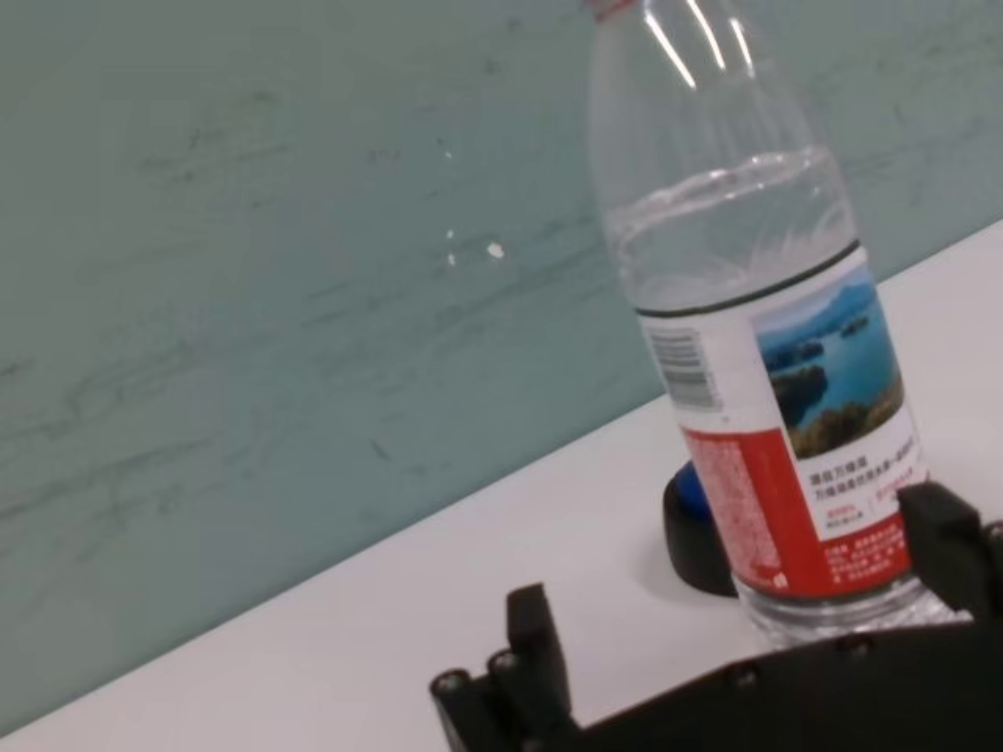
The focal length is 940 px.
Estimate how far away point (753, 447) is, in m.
0.25
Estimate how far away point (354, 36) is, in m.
0.48
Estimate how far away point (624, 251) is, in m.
0.25
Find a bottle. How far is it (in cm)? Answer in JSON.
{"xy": [740, 257], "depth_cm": 23.5}
